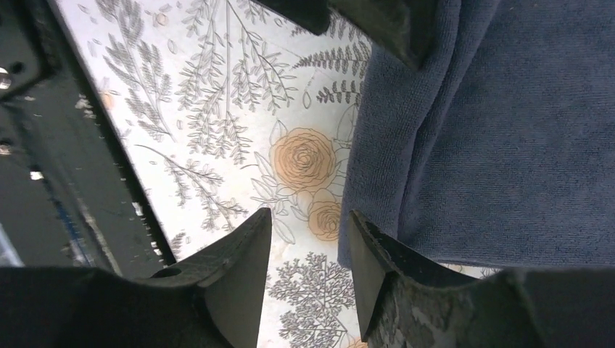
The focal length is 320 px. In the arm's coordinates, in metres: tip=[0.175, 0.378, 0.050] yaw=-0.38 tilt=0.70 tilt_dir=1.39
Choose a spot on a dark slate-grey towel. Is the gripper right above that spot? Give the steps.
Dark slate-grey towel: at (481, 179)
Going straight down, the gripper lands at: (322, 191)
Offset right in the picture ≈ 0.089 m
Offset up in the picture ≈ 0.013 m
Picture right, in the arm's axes = (cos(yaw), sin(yaw)) = (cos(-0.38), sin(-0.38)) = (0.929, -0.371)
Picture up, in the arm's axes = (-sin(yaw), cos(yaw)) = (0.371, 0.929)
Move = offset right × picture right + offset up × picture up = 0.089 × (0.929, -0.371) + 0.013 × (0.371, 0.929) = (0.088, -0.021) m
Goal = tip + move = (0.175, 0.378) + (0.088, -0.021) = (0.263, 0.357) m
Length of the move = √(0.088² + (-0.021)²) = 0.090 m
Lined up (within 0.02 m)? 0.090 ≥ 0.02, so no
